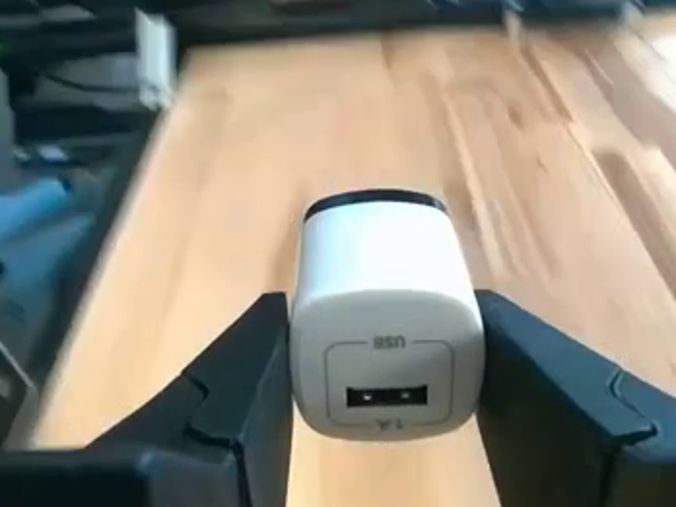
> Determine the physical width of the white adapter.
Roughly 27 millimetres.
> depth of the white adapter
Roughly 90 millimetres.
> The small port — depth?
Roughly 94 millimetres.
